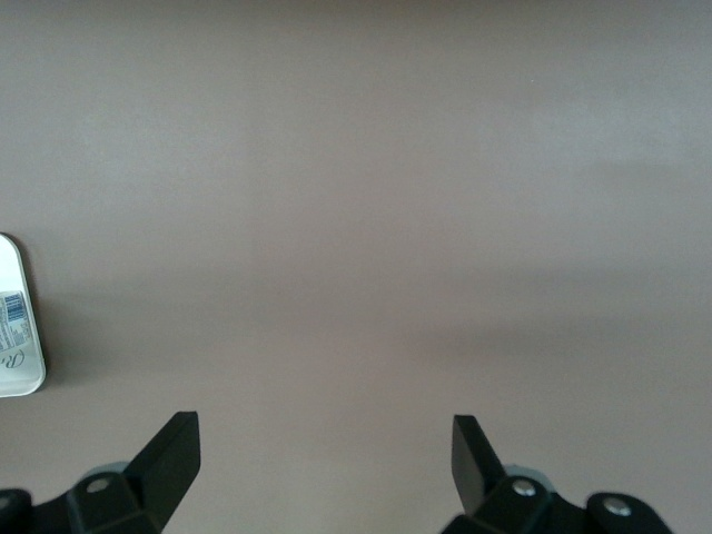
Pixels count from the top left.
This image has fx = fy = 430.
Q1. what is distance of the point at x=55, y=230 to the camera
Use inches.
A1. 21.5 inches

Q2. The point at x=383, y=196 and the point at x=55, y=230: distance, in inches?
A2. 16.6 inches

Q3. Say how far the point at x=63, y=33 is from the point at x=496, y=366. Use inches.
A3. 27.0 inches

Q4. Guess how far the point at x=287, y=136 is from the lens. Use inches.
A4. 21.0 inches

